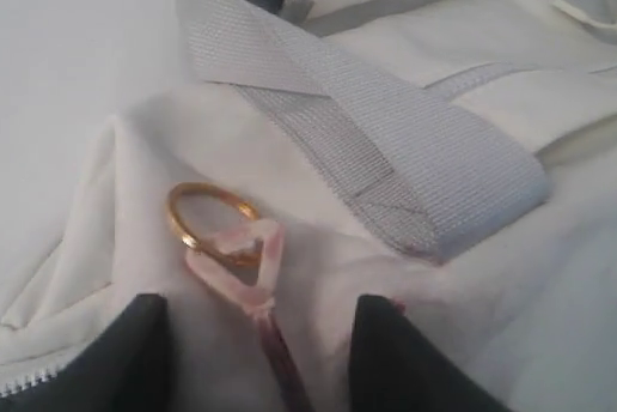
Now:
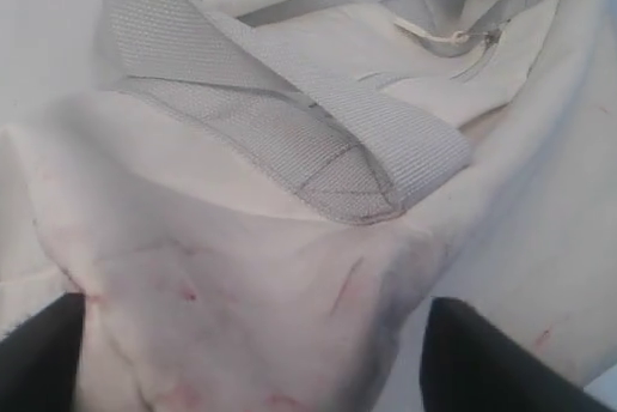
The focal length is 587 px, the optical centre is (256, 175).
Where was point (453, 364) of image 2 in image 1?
on the gripper
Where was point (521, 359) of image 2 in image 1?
on the gripper
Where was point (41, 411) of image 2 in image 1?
on the gripper
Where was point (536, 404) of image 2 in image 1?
on the gripper
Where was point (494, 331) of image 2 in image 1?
on the gripper
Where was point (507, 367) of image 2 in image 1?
on the gripper
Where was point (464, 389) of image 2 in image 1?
on the gripper
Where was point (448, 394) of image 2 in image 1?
on the gripper
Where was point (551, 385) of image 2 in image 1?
on the gripper
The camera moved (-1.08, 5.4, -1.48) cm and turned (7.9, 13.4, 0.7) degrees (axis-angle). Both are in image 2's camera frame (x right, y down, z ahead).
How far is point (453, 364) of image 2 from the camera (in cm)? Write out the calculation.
Same point in image 1: it moves with the camera, so can't triangulate
Depth by eye: about 10.4 cm
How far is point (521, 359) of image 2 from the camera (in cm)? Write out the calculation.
Same point in image 1: it moves with the camera, so can't triangulate
Depth by eye: about 9.2 cm
